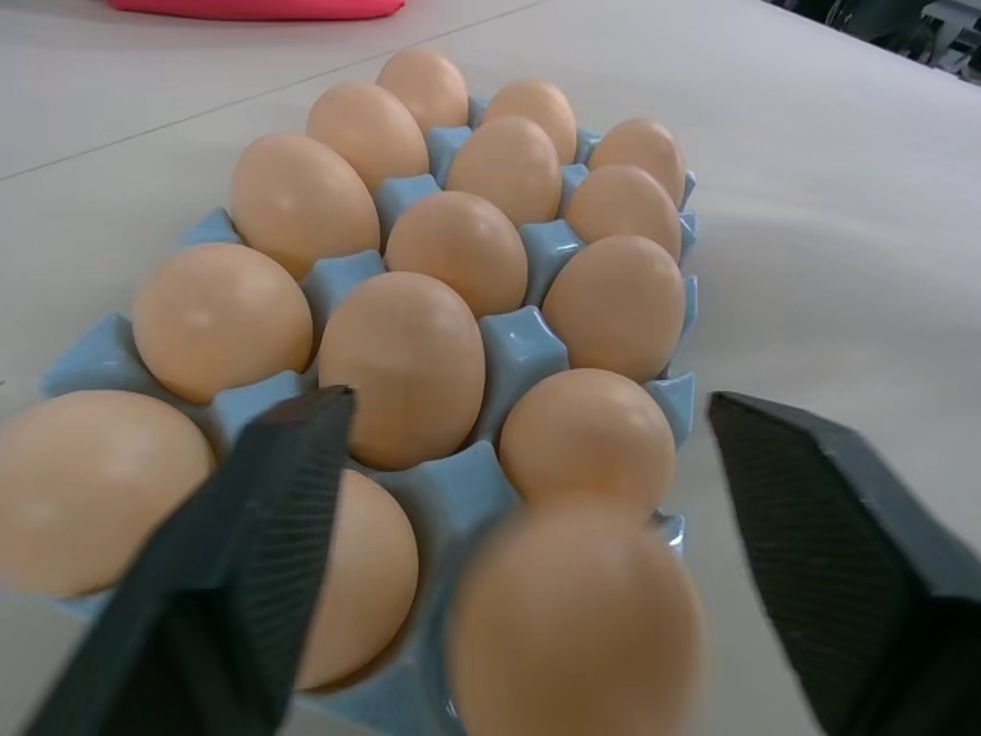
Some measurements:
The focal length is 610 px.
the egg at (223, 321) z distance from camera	125 millimeters
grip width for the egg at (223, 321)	36 millimeters
